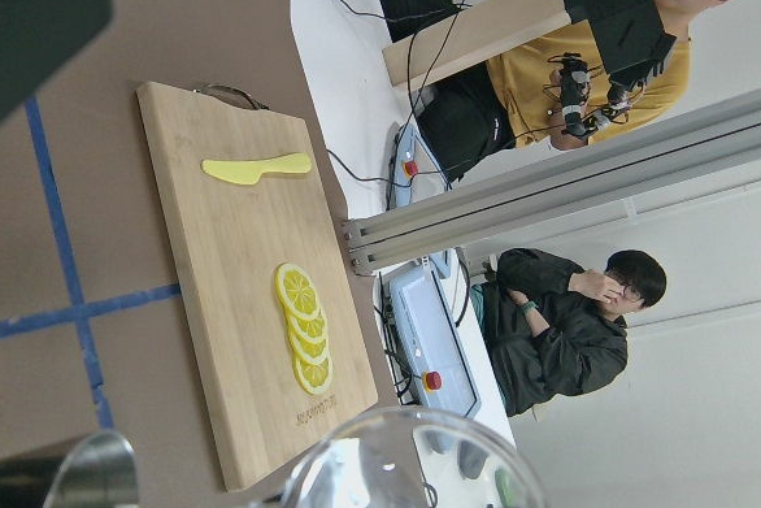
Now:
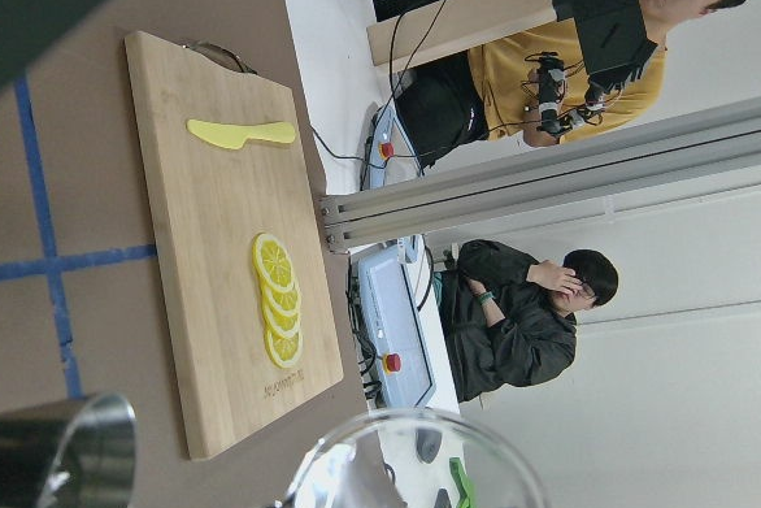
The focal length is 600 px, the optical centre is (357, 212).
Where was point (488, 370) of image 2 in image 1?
[538, 381]
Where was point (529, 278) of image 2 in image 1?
[570, 287]
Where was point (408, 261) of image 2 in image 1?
[442, 277]
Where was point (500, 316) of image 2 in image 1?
[545, 325]
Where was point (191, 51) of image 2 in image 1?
[202, 94]
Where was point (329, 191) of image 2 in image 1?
[351, 215]
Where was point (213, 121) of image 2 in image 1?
[228, 159]
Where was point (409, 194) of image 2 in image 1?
[432, 211]
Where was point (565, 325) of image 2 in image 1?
[614, 329]
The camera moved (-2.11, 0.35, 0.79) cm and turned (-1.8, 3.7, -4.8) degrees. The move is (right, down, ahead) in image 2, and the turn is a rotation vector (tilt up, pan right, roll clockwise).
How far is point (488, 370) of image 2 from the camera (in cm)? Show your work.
Match in image 1: (538, 381)
Lens distortion: small
Corrected for the turn = (538, 381) rotated by (1.8, -3.7, 4.8) degrees = (482, 371)
Disparity in x = 482 − 488 = -6 px, too small to triangulate
Estimated depth ≈ 199.0 cm
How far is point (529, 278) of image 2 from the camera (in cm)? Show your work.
Match in image 1: (570, 287)
Lens distortion: small
Corrected for the turn = (570, 287) rotated by (1.8, -3.7, 4.8) degrees = (521, 282)
Disparity in x = 521 − 529 = -8 px, too small to triangulate
Estimated depth ≈ 207.3 cm
